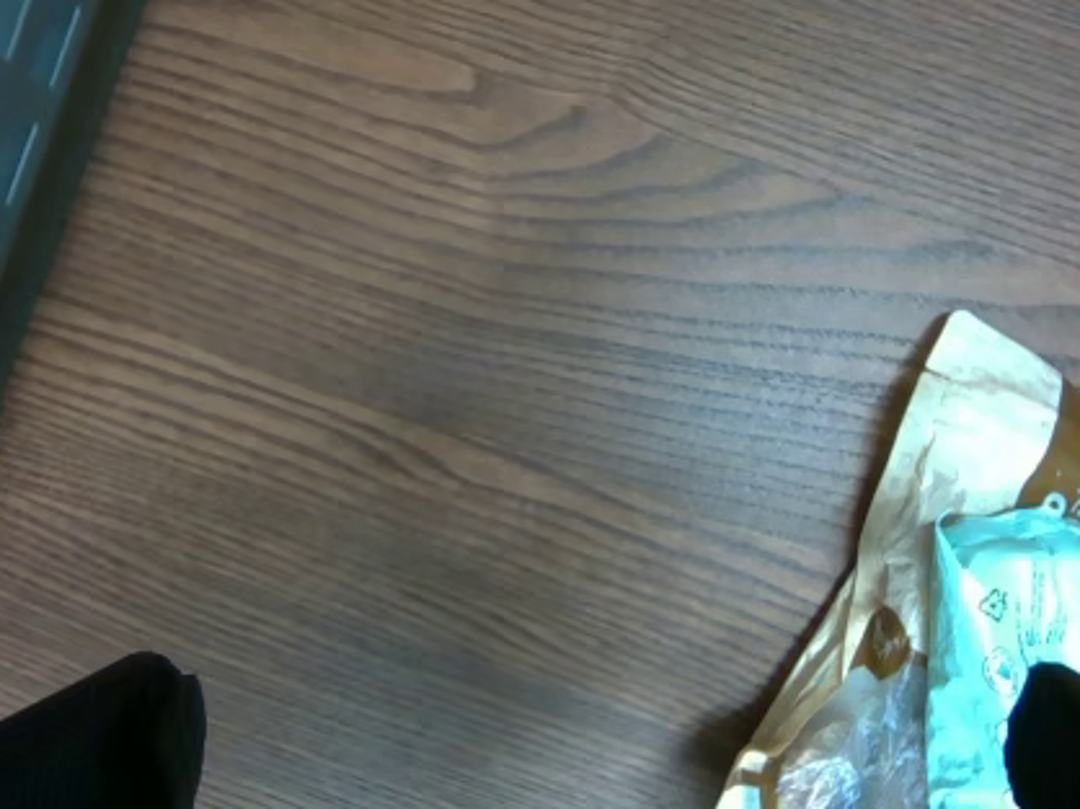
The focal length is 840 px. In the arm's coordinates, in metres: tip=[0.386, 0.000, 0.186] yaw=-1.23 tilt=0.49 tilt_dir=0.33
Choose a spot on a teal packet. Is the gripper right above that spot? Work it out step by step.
Teal packet: at (1047, 585)
Spot straight below the gripper: (583, 525)
Error right in the image ≈ 0.133 m
Error up in the image ≈ -0.011 m
Image right, in the arm's axes = (cos(yaw), sin(yaw)) = (cos(-1.23), sin(-1.23)) = (0.334, -0.942)
Image up, in the arm's axes = (-sin(yaw), cos(yaw)) = (0.942, 0.334)
Move = error right × image right + error up × image up = 0.133 × (0.334, -0.942) + (-0.011) × (0.942, 0.334) = (0.034, -0.129) m
Goal = tip + move = (0.386, 0.000) + (0.034, -0.129) = (0.420, -0.129) m
Distance to move = √(0.034² + (-0.129)²) = 0.133 m
Lined up (within 0.02 m)? 0.133 ≥ 0.02, so no
